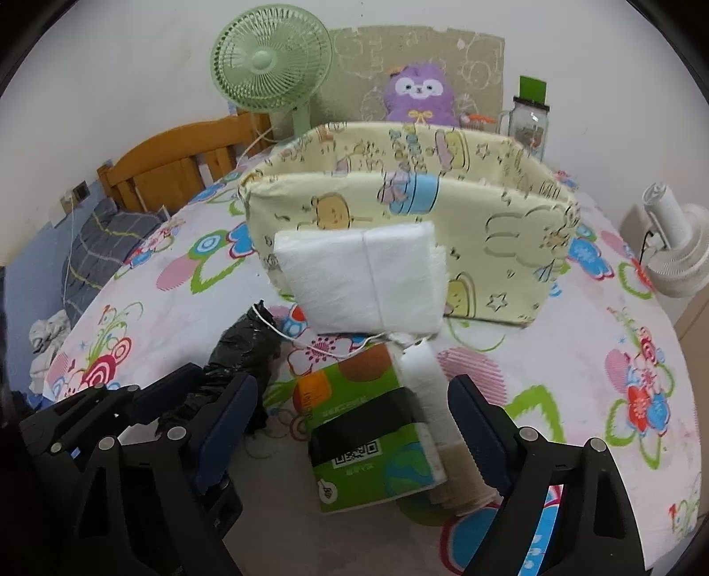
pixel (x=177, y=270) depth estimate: 0.258 metres
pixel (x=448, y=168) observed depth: 0.232 metres
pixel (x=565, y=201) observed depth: 0.108 metres
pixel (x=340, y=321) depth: 0.161 metres
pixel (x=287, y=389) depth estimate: 0.159 metres
